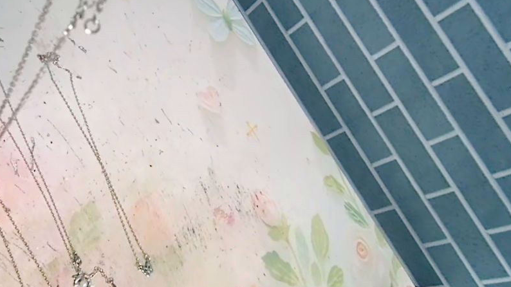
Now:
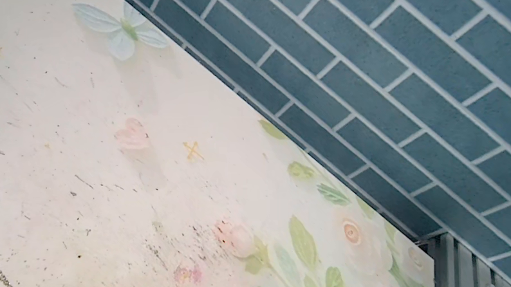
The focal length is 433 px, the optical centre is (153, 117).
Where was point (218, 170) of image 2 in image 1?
[267, 153]
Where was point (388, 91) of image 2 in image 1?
[430, 145]
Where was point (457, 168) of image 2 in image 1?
[472, 232]
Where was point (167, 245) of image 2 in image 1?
[214, 188]
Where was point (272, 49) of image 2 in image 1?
[340, 78]
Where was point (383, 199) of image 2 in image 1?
[397, 242]
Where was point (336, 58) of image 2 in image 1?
[393, 102]
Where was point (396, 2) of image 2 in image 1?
[460, 69]
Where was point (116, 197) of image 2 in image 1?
[186, 137]
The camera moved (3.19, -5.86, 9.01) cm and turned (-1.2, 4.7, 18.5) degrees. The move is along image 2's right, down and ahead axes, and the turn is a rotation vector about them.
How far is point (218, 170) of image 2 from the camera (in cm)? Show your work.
In image 1: (267, 153)
Lens distortion: small
With the camera's turn undone = (267, 153) rotated by (1.2, -4.7, -18.5) degrees = (234, 112)
Parallax in y = 112 - 170 = -58 px
Pixels from centre = 112 - 117 = -5 px
Depth = (focal length * move down - pixels from centre * move ahead) / parallax = (433 * (-5.86) - (-5) * 9.01) / (-58) = (-2537.38 - (-45.05)) / (-58) = -2492.33 / (-58) = 43.0 cm
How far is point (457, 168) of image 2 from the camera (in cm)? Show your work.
In image 1: (472, 232)
Lens distortion: small, but non-square pixels can throw off triangulation
Depth ≈ 50.5 cm
